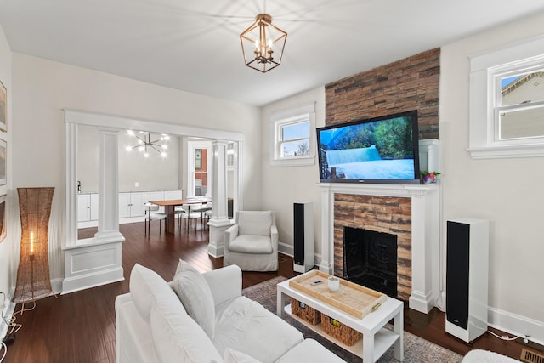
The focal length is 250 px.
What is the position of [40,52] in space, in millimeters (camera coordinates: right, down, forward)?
(-2573, -1435, 2828)

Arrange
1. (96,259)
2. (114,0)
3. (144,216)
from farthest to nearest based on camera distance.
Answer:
(144,216) → (96,259) → (114,0)

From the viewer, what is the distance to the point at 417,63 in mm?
2896

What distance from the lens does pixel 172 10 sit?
2.11 meters

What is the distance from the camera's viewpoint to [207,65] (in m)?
3.17

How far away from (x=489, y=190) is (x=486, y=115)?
0.73 metres

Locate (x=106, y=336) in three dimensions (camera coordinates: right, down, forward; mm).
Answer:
(-1492, 1396, 2297)

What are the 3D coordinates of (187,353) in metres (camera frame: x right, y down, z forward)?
(-0.32, 0.66, 0.97)

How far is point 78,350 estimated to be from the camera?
210 centimetres

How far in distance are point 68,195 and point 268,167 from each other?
309cm

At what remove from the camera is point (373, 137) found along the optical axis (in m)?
2.96

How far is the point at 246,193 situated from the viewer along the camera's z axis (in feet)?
16.1

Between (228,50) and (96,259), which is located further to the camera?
(96,259)

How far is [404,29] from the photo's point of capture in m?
2.40

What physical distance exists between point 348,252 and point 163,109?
347 centimetres

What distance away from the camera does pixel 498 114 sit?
95.9 inches

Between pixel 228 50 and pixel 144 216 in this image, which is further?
pixel 144 216

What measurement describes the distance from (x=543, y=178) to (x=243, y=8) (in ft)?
9.54

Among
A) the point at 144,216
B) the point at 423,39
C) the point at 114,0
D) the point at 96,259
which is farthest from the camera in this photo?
the point at 144,216

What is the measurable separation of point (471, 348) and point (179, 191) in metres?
7.81

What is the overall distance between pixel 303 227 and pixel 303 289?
1.55 metres

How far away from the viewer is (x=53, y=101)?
3.04 m
